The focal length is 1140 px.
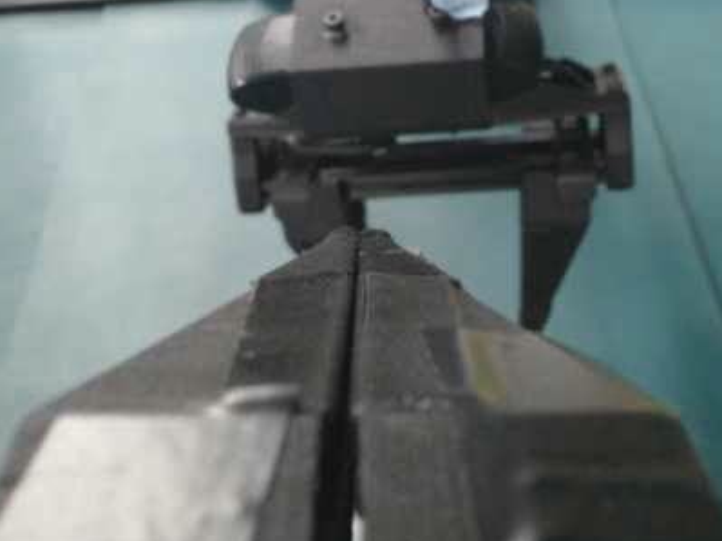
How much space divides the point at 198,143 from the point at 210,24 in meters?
0.150

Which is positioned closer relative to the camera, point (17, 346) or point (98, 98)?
point (17, 346)

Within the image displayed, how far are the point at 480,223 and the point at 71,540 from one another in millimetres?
532

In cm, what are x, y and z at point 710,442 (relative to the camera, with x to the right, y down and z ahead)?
(14.2, 7.0, 45.5)

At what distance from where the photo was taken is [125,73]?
2.410ft

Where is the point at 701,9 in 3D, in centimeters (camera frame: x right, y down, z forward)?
(22.5, -17.3, 73.8)

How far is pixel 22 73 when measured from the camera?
0.748m

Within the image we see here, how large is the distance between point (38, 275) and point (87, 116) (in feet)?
0.496

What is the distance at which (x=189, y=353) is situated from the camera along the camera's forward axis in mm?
81

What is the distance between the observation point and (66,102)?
2.339 feet

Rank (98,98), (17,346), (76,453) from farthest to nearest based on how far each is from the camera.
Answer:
(98,98)
(17,346)
(76,453)

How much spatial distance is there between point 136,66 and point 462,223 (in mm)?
277

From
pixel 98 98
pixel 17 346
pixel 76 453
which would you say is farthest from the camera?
pixel 98 98

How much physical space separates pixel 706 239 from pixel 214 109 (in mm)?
304

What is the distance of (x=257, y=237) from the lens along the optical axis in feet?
1.930

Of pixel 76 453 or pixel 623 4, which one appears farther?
pixel 623 4

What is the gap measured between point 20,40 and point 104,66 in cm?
8.0

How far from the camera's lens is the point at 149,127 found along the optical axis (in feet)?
2.234

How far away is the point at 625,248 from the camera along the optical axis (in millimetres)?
555

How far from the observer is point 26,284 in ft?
1.885

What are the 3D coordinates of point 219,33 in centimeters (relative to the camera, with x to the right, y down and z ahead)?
(-9.5, -16.0, 76.7)

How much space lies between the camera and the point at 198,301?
1.816 ft
